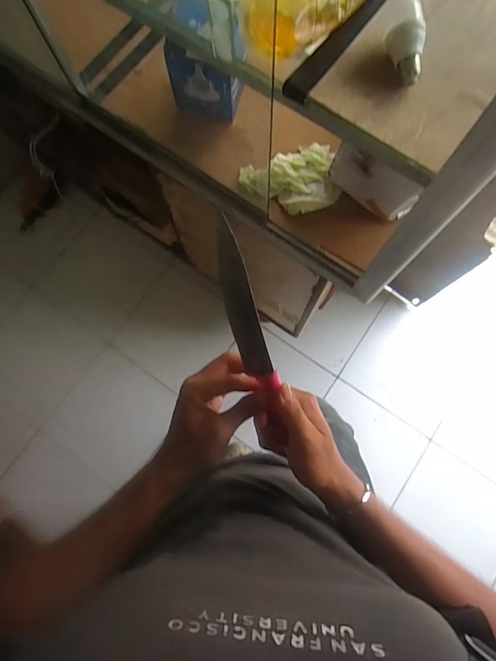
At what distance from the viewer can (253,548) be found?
305 millimetres

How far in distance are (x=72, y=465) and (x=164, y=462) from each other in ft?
4.556

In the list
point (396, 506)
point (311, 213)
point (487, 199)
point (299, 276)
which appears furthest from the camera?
point (396, 506)

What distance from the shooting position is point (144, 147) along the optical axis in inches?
34.56

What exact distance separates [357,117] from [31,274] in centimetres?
167.2

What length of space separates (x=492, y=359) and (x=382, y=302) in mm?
506

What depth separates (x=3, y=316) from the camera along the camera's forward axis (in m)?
1.702

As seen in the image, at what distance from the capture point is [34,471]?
149.7 centimetres

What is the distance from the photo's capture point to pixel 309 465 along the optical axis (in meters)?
0.361

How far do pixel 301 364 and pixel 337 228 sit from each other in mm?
852

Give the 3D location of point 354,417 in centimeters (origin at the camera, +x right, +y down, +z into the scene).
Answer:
(39.6, 32.4, 144.4)

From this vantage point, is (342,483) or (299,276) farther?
(299,276)

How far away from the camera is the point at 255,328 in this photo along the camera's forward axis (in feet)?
1.052

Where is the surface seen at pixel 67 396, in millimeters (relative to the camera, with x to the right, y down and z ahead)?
(-734, 268, 1581)

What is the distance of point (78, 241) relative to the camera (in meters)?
1.719

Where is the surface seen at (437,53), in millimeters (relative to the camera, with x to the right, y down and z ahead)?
(241, -351, 493)

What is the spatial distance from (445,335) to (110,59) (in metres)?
1.406

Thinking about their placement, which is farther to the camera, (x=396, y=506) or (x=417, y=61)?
(x=396, y=506)

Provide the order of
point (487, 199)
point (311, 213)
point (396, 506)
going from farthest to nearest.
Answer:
point (396, 506)
point (487, 199)
point (311, 213)

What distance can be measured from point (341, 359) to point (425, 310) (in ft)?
1.241

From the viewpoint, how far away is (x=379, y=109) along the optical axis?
1.525 ft

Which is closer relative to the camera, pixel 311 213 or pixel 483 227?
pixel 311 213

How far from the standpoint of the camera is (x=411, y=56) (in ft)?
1.477
